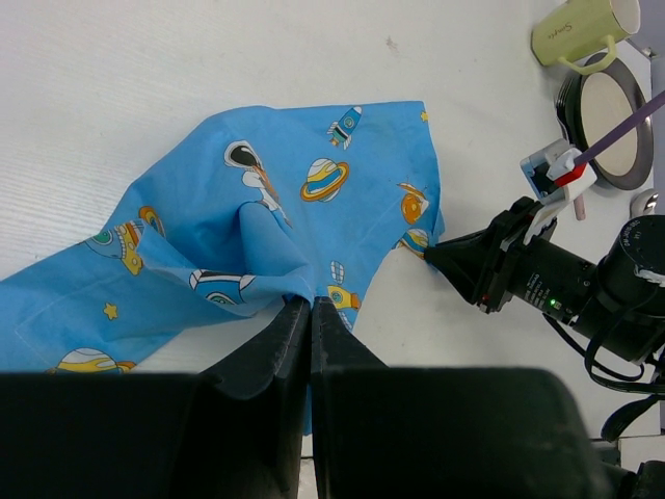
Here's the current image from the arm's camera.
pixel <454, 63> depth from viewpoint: 19 in
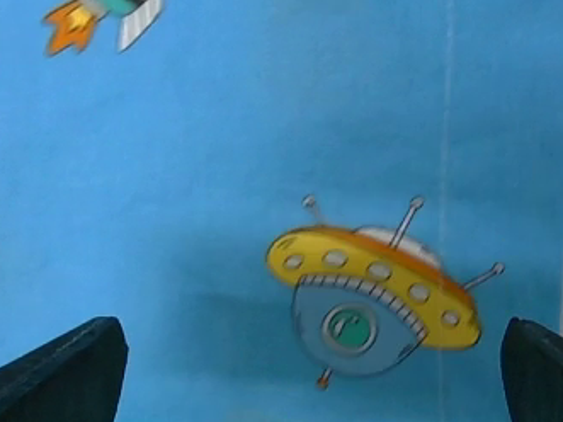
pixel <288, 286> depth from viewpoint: 7 in
